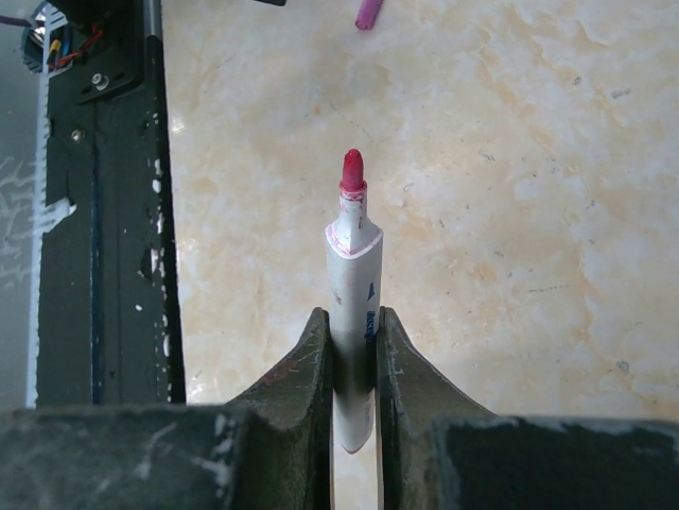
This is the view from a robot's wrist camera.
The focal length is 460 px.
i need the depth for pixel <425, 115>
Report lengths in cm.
29.5 centimetres.
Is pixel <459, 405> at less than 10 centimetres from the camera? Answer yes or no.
Yes.
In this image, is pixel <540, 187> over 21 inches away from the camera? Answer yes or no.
No.
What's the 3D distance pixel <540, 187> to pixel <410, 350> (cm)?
19.0 centimetres.
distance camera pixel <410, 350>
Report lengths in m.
0.106 metres.
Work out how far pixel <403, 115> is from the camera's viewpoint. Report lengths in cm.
30.1 centimetres.
